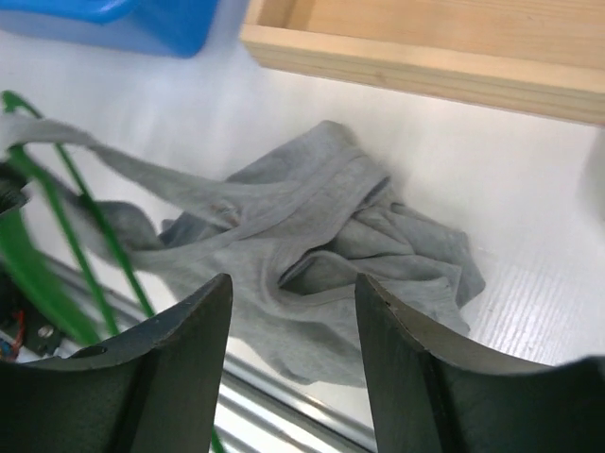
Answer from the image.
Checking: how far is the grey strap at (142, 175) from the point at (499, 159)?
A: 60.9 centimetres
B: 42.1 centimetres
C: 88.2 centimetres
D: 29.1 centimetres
D
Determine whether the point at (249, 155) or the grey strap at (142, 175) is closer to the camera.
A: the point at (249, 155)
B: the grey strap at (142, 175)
B
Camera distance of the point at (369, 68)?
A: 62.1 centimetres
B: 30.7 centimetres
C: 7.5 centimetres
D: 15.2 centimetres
B
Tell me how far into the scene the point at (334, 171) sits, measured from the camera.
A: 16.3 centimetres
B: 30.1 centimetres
B
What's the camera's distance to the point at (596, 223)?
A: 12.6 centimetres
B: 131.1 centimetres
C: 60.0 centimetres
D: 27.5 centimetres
D
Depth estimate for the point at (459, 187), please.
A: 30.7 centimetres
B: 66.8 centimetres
A
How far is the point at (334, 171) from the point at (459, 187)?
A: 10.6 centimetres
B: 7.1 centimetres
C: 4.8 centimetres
A
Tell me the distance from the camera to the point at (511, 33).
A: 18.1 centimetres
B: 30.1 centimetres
B
